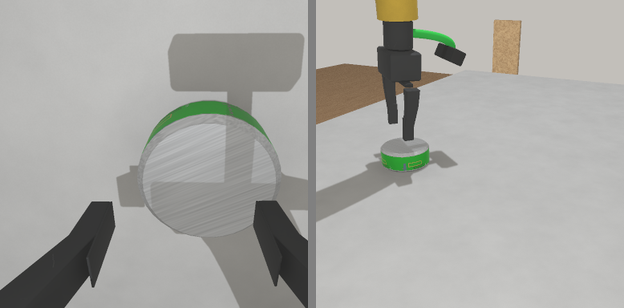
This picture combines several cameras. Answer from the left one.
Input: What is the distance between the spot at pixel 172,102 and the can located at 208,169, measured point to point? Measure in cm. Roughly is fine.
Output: 5 cm
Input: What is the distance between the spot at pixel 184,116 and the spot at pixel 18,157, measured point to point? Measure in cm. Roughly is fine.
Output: 13 cm
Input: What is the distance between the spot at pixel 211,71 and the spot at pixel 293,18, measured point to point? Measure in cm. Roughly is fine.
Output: 5 cm
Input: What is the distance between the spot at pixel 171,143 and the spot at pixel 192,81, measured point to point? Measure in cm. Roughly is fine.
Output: 5 cm
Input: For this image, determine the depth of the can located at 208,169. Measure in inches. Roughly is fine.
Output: 6 in
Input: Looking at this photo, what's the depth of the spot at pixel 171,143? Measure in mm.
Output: 150 mm
